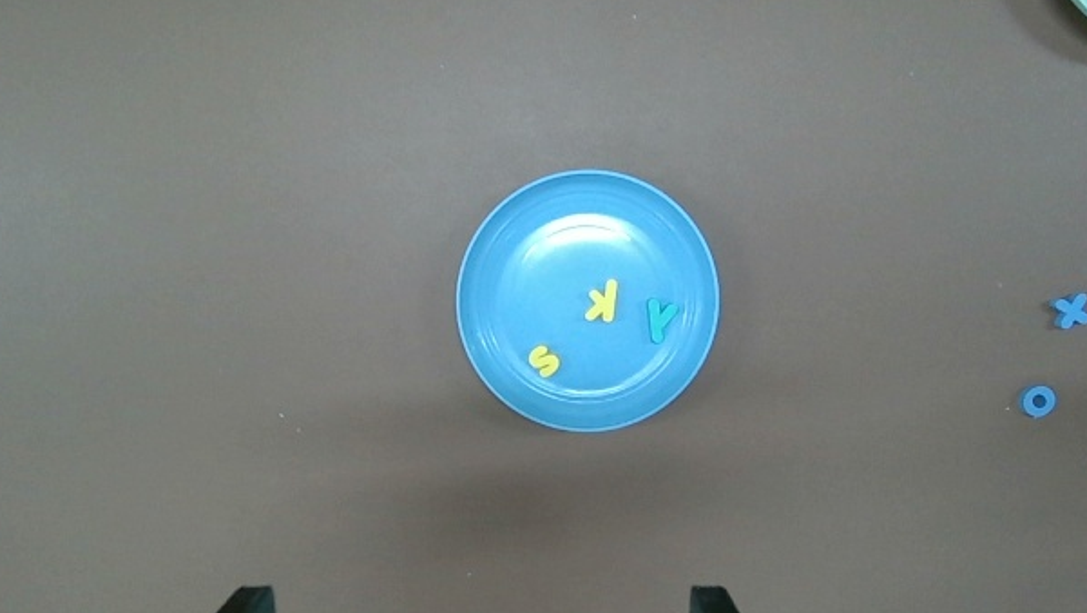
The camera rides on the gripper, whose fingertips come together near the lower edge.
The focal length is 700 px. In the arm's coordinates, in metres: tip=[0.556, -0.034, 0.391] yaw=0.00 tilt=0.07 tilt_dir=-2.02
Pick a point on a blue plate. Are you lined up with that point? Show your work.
Blue plate: pixel (497, 320)
Where the gripper would land: (532, 339)
Offset right in the picture ≈ -0.027 m
Offset up in the picture ≈ 0.016 m
Picture right, in the arm's axes = (cos(yaw), sin(yaw)) = (cos(0.00), sin(0.00)) = (1.000, 0.000)
Picture up, in the arm's axes = (-sin(yaw), cos(yaw)) = (0.000, 1.000)
Move = offset right × picture right + offset up × picture up = -0.027 × (1.000, 0.000) + 0.016 × (0.000, 1.000) = (-0.027, 0.016) m
New position = tip + move = (0.556, -0.034) + (-0.027, 0.016) = (0.529, -0.018) m
Length of the move = √((-0.027)² + 0.016²) = 0.031 m
Lined up (within 0.02 m)? 0.031 ≥ 0.02, so no
